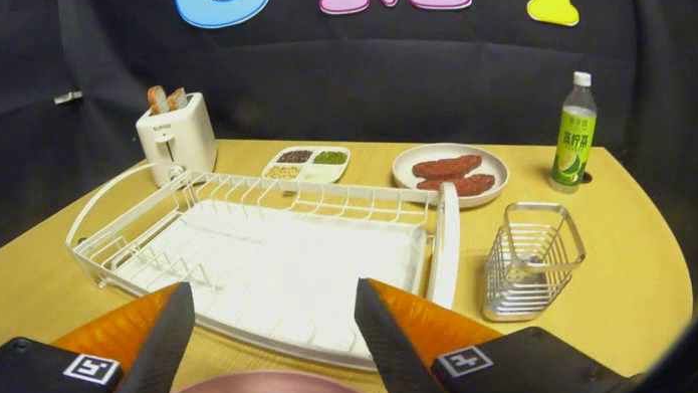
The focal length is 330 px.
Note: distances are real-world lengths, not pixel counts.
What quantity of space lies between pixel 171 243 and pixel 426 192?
35.8 centimetres

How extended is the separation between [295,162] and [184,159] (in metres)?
0.217

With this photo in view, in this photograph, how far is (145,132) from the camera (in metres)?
0.502

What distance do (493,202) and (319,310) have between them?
1.060 ft

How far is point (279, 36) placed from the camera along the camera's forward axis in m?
0.666

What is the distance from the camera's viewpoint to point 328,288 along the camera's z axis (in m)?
0.345

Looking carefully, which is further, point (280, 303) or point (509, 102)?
point (509, 102)

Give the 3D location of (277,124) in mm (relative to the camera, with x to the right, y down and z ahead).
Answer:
(-177, -209, 797)

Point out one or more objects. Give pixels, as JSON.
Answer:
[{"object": "small wire basket", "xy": [531, 260]}, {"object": "pale wooden desk", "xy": [619, 282]}, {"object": "white wire dish rack", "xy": [267, 252]}]

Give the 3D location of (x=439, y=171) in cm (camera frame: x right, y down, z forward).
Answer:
(15.9, -4.5, 55.8)

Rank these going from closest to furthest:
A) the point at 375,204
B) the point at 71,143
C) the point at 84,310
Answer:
the point at 84,310
the point at 375,204
the point at 71,143

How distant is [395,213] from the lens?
0.472 metres

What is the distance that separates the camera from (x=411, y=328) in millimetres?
111

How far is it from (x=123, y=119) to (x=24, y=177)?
400 mm

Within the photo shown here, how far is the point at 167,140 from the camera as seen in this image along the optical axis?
512 millimetres

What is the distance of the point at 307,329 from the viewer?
11.47 inches

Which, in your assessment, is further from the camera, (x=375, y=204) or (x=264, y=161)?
(x=264, y=161)

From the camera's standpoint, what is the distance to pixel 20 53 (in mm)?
498
